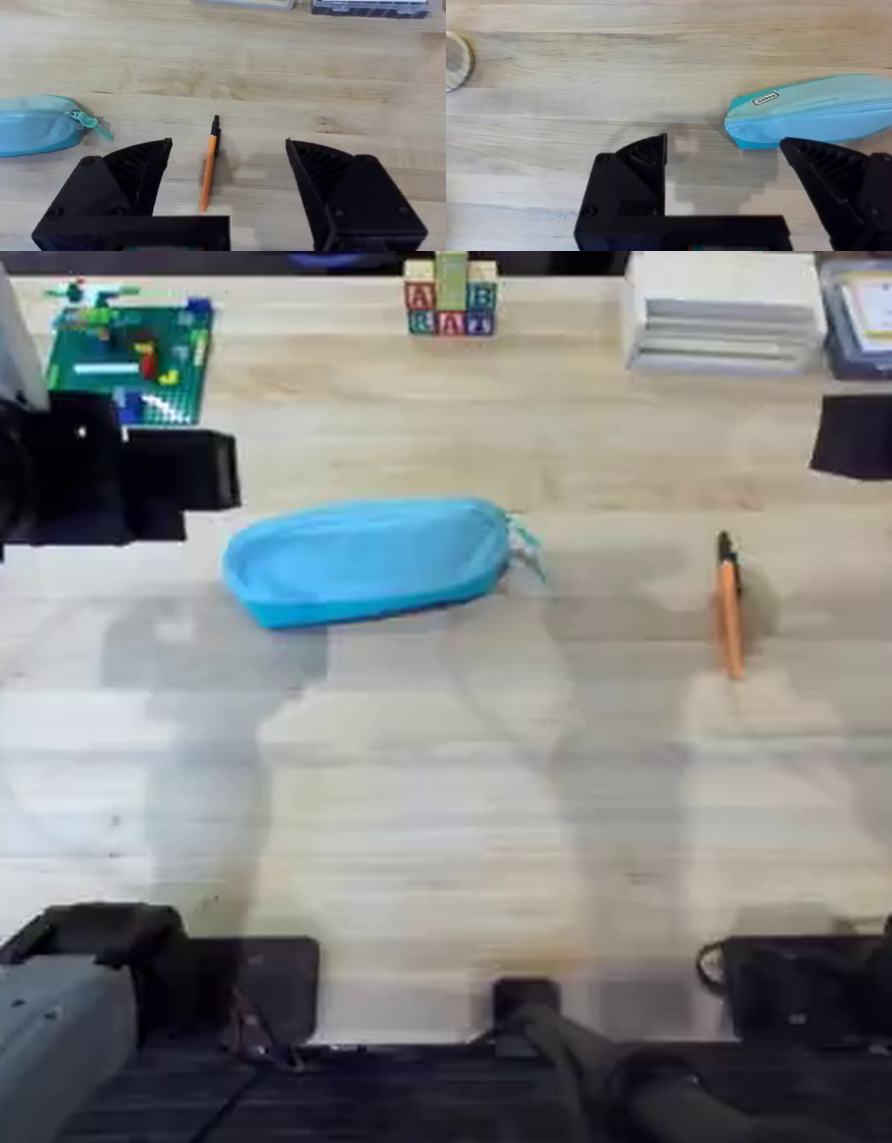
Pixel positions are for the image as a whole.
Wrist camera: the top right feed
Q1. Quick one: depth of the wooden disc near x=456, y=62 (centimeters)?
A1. about 41.6 centimeters

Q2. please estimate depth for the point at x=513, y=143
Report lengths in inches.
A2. about 15.9 inches

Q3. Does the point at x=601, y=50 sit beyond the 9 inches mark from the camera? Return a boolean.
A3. true

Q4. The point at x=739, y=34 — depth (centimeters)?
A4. about 39.8 centimeters

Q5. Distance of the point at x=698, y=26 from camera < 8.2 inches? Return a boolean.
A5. false

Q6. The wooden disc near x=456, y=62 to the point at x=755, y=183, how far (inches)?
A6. about 20.2 inches

